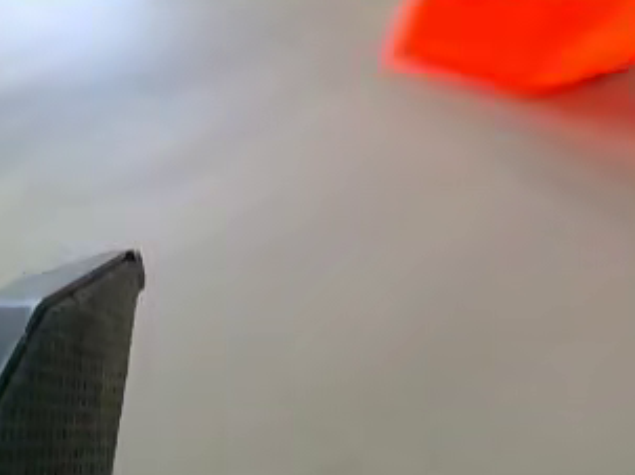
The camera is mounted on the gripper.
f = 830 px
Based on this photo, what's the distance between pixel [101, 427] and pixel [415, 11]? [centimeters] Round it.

40 cm

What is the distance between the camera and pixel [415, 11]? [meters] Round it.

0.45 m

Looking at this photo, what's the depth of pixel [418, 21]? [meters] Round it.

0.45 m

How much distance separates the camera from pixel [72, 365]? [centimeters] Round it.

8 cm

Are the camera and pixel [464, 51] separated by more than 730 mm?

nope

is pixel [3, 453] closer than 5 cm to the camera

nope

